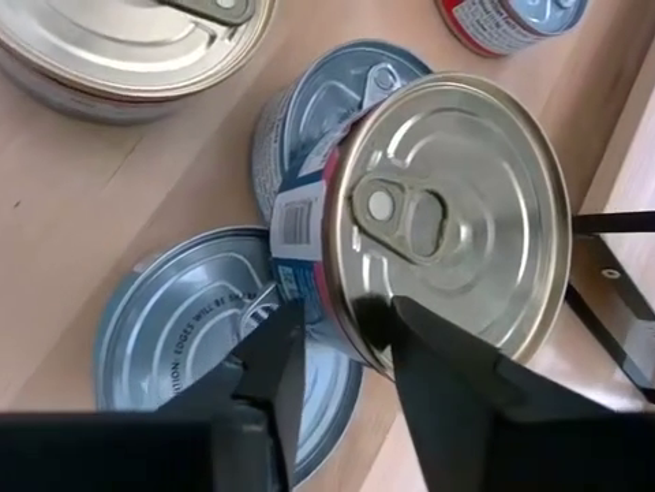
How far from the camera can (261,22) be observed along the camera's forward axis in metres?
0.126

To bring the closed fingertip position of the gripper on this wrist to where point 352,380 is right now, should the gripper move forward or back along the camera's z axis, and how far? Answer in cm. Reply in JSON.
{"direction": "forward", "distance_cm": 5.0}

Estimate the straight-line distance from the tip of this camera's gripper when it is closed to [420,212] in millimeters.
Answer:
34

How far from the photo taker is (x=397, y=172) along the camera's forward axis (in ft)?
0.365

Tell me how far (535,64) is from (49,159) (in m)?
0.253

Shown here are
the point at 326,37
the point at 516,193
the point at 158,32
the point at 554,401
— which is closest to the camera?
the point at 554,401

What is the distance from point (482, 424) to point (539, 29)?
217mm

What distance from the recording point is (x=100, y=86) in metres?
0.103

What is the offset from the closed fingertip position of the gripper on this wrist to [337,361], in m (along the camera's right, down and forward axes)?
(0.000, 0.021, 0.045)

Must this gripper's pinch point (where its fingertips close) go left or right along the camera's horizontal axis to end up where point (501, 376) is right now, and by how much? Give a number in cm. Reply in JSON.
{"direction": "right", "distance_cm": 2.3}

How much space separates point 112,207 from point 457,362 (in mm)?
118

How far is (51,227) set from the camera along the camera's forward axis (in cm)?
13.2

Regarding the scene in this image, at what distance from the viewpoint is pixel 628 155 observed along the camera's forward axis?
0.233 m

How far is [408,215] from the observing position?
112 mm

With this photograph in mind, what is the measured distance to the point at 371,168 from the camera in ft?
0.351

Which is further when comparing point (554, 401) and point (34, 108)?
point (34, 108)

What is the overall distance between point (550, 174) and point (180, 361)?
0.120 metres

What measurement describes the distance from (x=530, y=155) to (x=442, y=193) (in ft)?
0.105

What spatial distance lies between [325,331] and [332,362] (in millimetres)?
43

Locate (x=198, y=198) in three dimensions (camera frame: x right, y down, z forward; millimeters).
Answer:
(-46, -17, 156)

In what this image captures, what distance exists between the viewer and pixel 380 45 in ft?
0.542

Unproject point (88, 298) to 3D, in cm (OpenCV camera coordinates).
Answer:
(-7.6, 1.7, 13.7)

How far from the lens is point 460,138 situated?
121mm

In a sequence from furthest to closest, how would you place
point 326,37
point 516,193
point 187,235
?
point 326,37
point 187,235
point 516,193

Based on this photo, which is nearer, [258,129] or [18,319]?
[18,319]

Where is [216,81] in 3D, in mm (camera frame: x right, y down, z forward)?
(-31, -45, 120)

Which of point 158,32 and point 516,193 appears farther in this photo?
point 516,193
